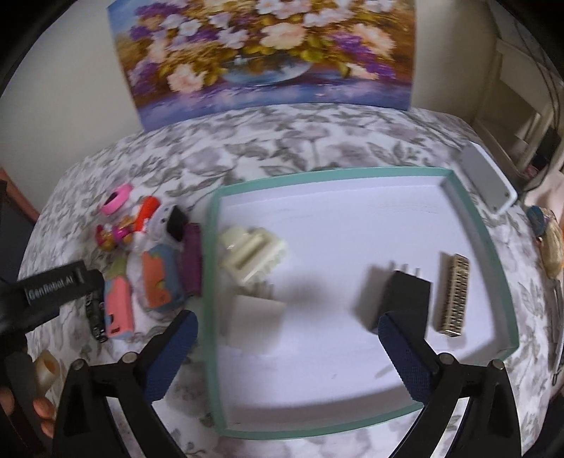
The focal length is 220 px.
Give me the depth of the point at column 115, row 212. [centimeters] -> 26.4 centimeters
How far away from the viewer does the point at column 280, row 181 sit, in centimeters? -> 21.5 centimeters
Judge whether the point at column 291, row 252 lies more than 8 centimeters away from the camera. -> yes
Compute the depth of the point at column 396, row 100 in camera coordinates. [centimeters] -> 30.6 centimeters
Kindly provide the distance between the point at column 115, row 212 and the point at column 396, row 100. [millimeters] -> 539 millimeters
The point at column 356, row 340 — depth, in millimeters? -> 161 millimeters
